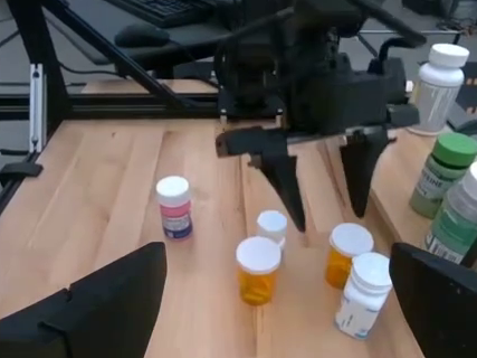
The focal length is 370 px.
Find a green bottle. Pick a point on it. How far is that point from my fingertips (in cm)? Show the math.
Where the fingertips would meet: at (284, 256), depth ≈ 10.9 cm
Green bottle: at (456, 148), depth ≈ 39.6 cm
Ahead = object depth - fingertip depth = 39.6 - 10.9 = 28.7 cm
Right of the fingertips ≈ 21.7 cm
Down from the fingertips ≈ -6.8 cm
Distance = sqrt(ahead^2 + right^2 + down^2) = sqrt(28.7^2 + 21.7^2 + (-6.8)^2) = 36.6 cm
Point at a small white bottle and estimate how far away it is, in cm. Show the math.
Location: (369, 284)
Edge pixels: (344, 288), (384, 301)
Apparent size = sqrt((384 - 344)^2 + (301 - 288)^2) = 42 px
True size ≈ 3.8 cm
Distance = focal length * true size / apparent size = 370 * 3.8 / 42 = 33.5 cm
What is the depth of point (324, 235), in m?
0.483
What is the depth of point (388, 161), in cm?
53.8
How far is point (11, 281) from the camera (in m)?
0.412
